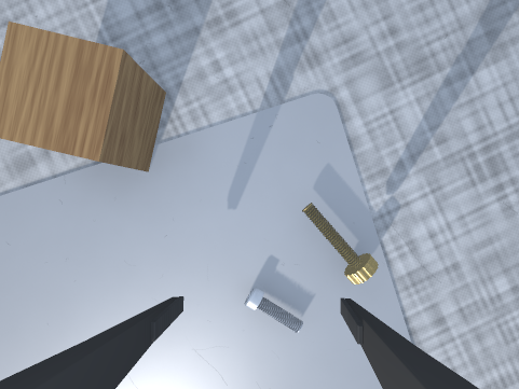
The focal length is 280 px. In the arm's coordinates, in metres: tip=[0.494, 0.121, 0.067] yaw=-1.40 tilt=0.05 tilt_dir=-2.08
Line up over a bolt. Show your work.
Bolt: at (272, 309)
Where the gripper would land: (263, 286)
Gap right in the image ≈ 0.005 m
Gap up in the image ≈ -0.011 m
Image right, in the arm's axes = (cos(yaw), sin(yaw)) = (cos(-1.40), sin(-1.40)) = (0.170, -0.985)
Image up, in the arm's axes = (-sin(yaw), cos(yaw)) = (0.985, 0.170)
Move = gap right * image right + gap up * image up = 0.005 * (0.170, -0.985) + (-0.011) * (0.985, 0.170) = (-0.010, -0.007) m
Target = tip + move = (0.494, 0.121) + (-0.010, -0.007) = (0.484, 0.114) m
Length of the move = sqrt((-0.010)^2 + (-0.007)^2) = 0.012 m
Lined up before moving (within 0.02 m)? 0.012 < 0.02, so yes
